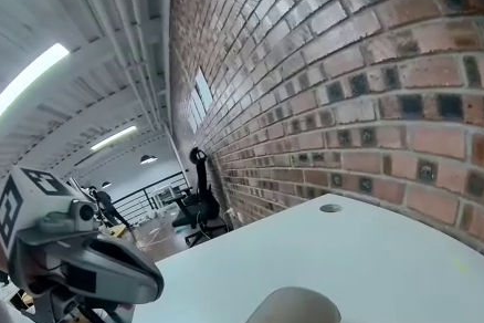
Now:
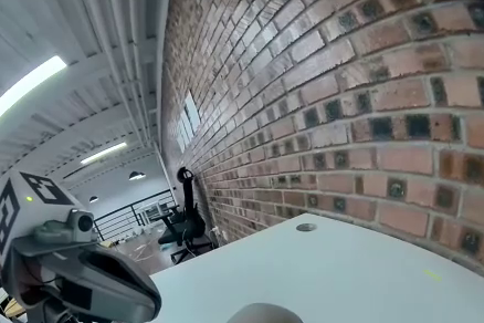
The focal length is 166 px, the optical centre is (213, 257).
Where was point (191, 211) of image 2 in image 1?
[205, 193]
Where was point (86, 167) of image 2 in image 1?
[97, 153]
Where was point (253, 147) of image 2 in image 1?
[271, 123]
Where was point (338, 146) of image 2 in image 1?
[365, 123]
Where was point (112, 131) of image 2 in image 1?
[120, 115]
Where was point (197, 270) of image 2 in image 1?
[210, 254]
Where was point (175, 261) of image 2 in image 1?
[189, 244]
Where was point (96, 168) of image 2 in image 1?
[107, 154]
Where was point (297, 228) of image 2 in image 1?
[321, 209]
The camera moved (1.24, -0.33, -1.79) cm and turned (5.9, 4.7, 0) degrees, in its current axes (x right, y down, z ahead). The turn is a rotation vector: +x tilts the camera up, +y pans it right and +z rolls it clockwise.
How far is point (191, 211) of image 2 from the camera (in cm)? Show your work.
In image 1: (205, 193)
Lens distortion: small
Without the rotation = (205, 193) rotated by (-5.9, -4.7, 0) degrees = (192, 212)
Disparity in x = 192 - 191 = 1 px, too small to triangulate
Estimated depth ≈ 196.4 cm
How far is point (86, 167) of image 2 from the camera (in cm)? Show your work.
In image 1: (97, 153)
Lens distortion: too large to triangulate
Estimated depth ≈ 350.7 cm
